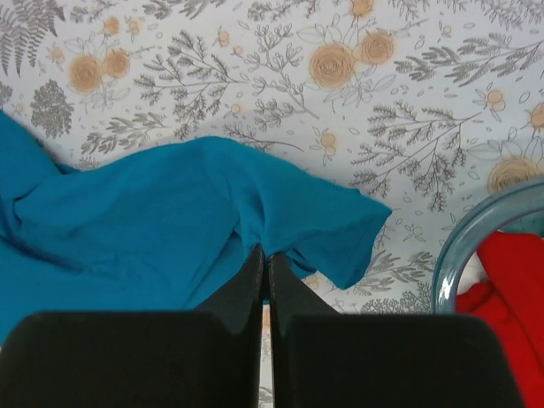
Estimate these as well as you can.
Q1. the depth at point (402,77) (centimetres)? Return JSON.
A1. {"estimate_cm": 29.7}

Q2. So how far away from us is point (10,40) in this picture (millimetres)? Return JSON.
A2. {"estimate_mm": 389}

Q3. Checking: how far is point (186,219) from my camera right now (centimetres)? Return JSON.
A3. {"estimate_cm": 33.5}

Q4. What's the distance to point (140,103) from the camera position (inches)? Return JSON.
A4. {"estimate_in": 14.1}

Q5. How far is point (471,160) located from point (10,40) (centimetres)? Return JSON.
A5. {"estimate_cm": 49.7}

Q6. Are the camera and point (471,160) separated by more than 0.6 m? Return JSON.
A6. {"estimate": false}

